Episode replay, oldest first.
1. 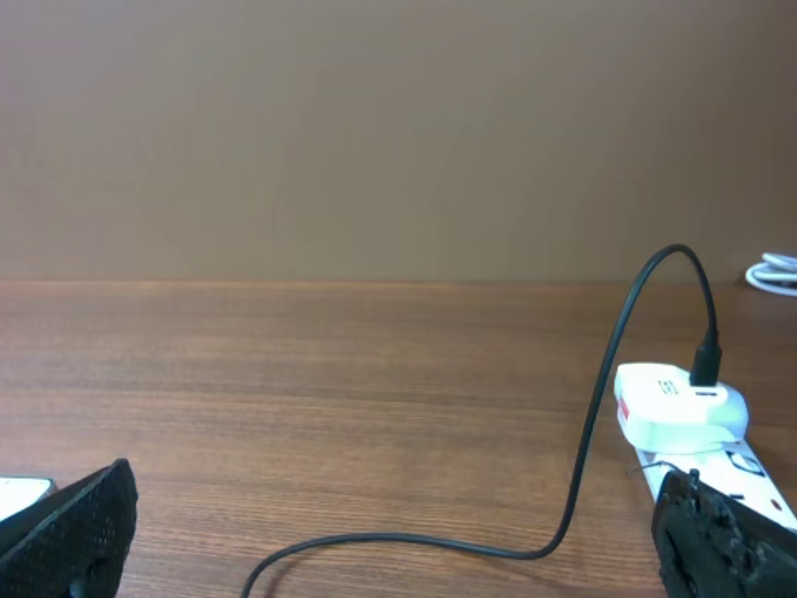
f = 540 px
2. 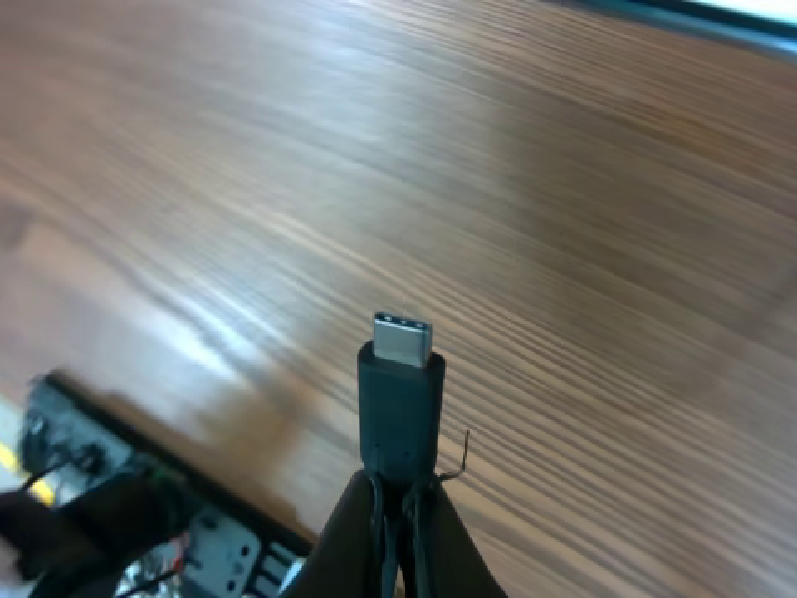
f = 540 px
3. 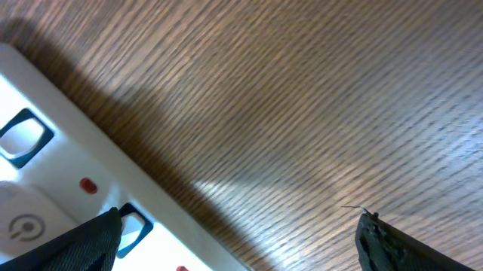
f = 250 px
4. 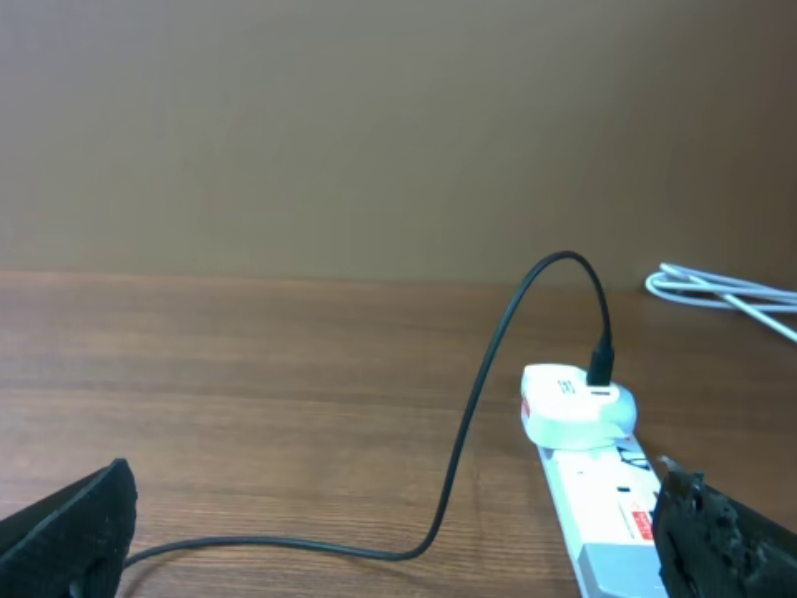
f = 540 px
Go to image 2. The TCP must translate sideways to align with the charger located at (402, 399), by 1 mm to the right.
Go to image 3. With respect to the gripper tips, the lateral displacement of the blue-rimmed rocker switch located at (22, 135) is 85 mm to the left.
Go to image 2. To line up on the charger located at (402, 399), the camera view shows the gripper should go up.
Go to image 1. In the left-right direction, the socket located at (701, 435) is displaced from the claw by 183 mm to the right.
